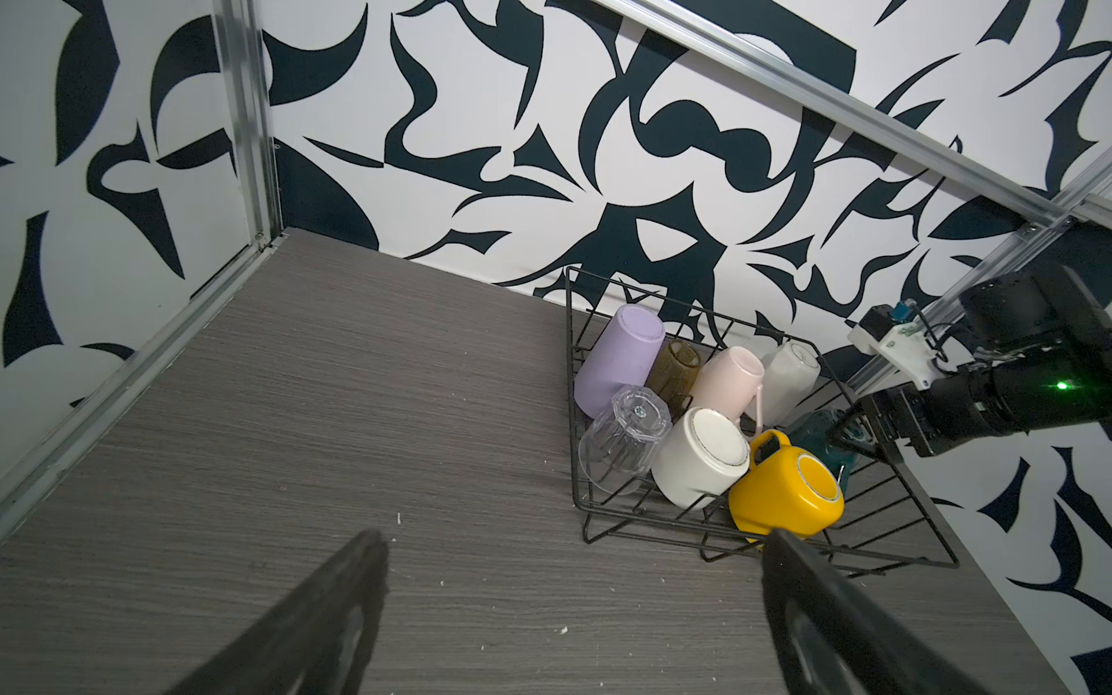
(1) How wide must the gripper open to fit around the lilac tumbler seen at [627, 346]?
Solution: Somewhere near 7 cm.
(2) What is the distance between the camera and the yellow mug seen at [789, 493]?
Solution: Its depth is about 43 cm.
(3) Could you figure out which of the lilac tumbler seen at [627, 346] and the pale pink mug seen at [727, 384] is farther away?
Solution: It would be the pale pink mug.
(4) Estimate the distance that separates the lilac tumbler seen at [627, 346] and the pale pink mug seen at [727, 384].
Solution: Estimated: 17 cm.
